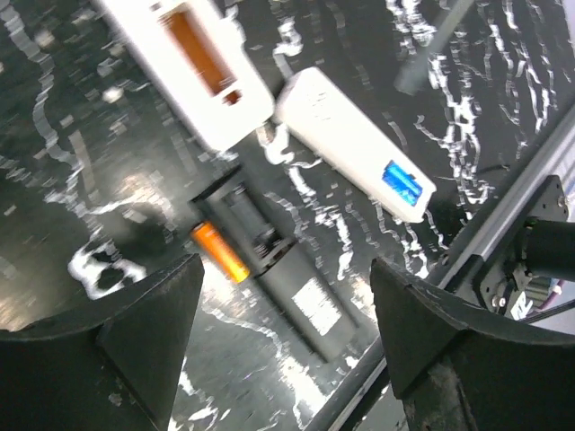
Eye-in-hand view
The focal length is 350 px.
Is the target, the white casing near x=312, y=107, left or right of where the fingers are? right
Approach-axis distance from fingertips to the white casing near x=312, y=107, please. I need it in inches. approx. 4.5 in
